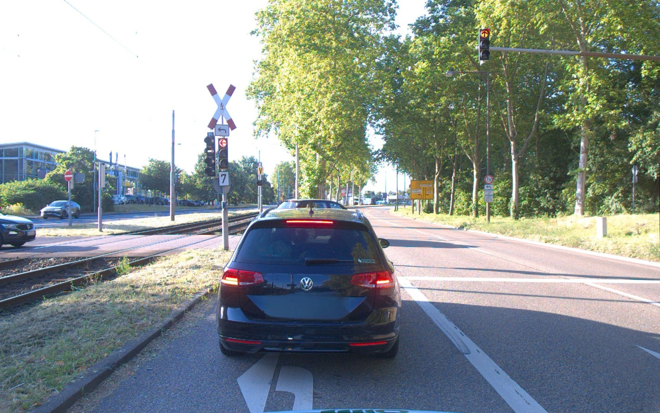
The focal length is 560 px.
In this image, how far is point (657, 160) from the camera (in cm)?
2874

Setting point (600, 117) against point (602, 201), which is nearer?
point (600, 117)

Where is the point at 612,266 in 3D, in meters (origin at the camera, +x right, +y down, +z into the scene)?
(7.29, 1.58, 14.62)

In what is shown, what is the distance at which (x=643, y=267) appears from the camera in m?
14.4

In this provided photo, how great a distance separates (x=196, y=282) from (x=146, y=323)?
329cm

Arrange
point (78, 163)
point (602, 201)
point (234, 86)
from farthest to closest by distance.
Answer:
point (78, 163)
point (602, 201)
point (234, 86)

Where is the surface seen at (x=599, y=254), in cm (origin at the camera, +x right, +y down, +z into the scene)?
(874, 162, 1836)

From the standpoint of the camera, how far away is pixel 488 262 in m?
15.0

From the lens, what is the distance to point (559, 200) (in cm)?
4983

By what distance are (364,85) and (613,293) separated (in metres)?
26.5

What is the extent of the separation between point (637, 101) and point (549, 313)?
38823 millimetres

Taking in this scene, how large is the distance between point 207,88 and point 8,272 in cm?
659

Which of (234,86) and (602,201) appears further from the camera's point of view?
(602,201)

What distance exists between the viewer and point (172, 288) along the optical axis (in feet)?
28.3

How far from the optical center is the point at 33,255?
16000 millimetres

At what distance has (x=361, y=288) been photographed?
4.74 metres

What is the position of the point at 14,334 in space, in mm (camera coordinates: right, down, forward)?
(-3383, 1320, 5859)

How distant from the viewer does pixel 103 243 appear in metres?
20.8

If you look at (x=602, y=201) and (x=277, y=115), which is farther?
(x=277, y=115)

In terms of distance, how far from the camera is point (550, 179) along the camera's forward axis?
53.7 metres

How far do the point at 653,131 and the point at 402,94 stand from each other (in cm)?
2901

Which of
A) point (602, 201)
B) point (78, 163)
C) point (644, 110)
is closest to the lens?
point (644, 110)

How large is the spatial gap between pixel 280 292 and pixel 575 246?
18.6 metres
